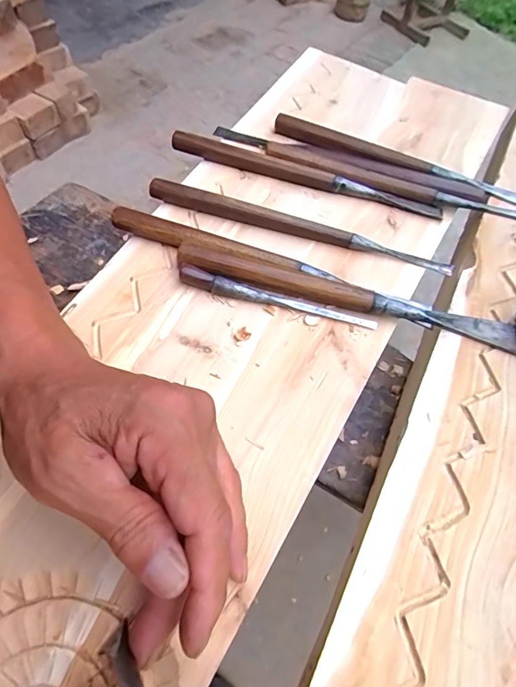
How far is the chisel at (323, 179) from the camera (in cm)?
38.9
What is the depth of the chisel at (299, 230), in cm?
34.6
